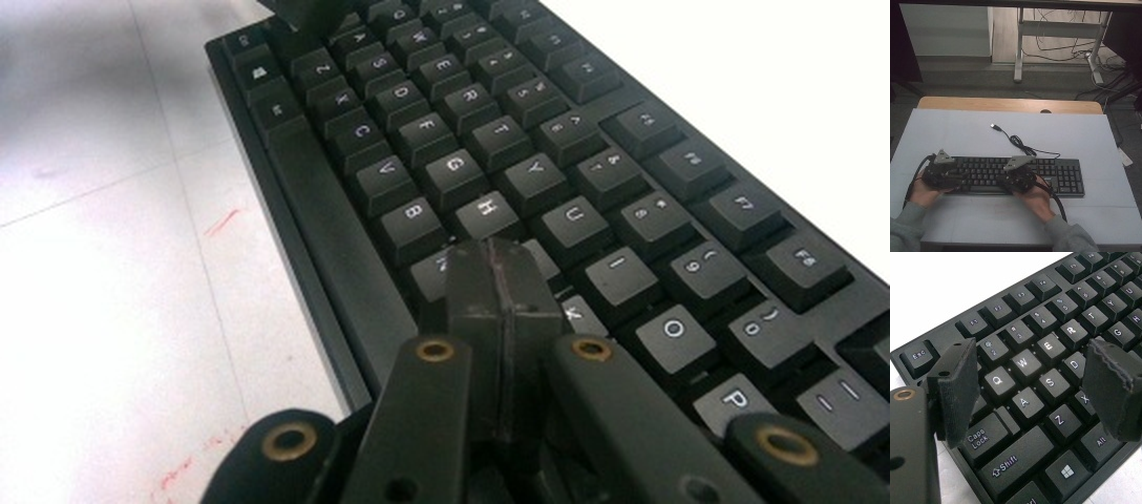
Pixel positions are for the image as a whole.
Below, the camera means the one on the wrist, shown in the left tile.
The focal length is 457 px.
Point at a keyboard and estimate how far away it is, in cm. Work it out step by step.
Pixel: (544, 135)
Edges: (254, 178), (853, 259)
Size in the image = sqrt((853 - 254)**2 + (259 - 178)**2) = 604 px
Actual size ~ 17.0 cm
Depth = focal length * actual size / size in the image = 457 * 17.0 / 604 = 12.9 cm
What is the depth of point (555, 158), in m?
0.138
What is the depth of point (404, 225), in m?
0.126
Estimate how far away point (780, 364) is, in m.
0.098
